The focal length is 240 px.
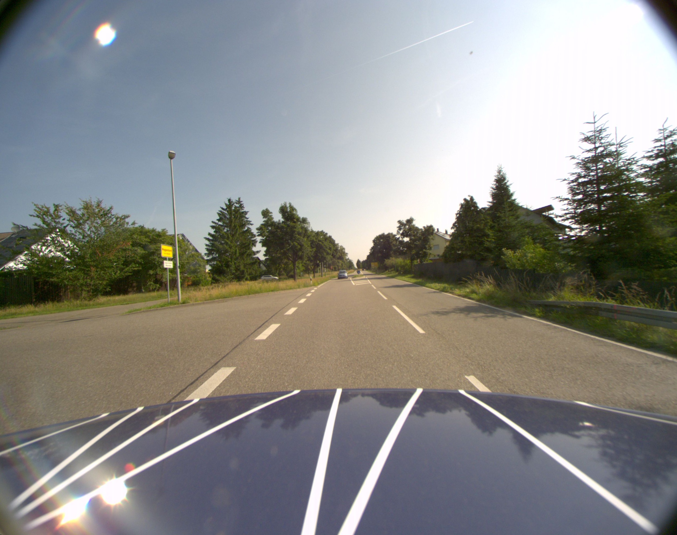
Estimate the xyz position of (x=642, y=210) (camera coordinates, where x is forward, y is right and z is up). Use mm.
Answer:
(7902, 10051, 1994)

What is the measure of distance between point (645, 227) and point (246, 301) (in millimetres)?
16659

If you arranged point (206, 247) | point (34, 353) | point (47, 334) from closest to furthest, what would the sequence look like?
point (34, 353)
point (47, 334)
point (206, 247)

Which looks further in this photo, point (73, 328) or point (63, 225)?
point (63, 225)

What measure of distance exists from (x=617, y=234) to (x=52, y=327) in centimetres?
2137

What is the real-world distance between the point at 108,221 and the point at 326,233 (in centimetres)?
3606

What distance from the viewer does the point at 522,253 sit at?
1216 centimetres

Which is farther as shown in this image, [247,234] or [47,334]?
[247,234]

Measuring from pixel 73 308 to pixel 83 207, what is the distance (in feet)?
24.5

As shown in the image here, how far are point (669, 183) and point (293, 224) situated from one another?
25.8 meters

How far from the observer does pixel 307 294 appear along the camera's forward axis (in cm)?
1600

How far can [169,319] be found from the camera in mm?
9633

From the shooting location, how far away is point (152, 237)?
25015mm

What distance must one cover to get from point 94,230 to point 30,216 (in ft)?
13.6

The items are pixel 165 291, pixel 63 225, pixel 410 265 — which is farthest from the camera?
pixel 410 265

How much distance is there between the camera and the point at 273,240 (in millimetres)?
29112

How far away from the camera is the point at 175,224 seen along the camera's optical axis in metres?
13.7

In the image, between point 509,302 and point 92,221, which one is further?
point 92,221

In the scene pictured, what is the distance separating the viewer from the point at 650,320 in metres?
4.31

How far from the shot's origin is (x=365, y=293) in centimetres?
1447

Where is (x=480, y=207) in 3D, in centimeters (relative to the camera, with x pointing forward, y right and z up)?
(2027, 1197, 538)

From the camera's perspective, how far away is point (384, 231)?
189 ft

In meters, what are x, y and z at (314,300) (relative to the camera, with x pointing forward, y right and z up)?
(12.66, -1.33, -1.62)
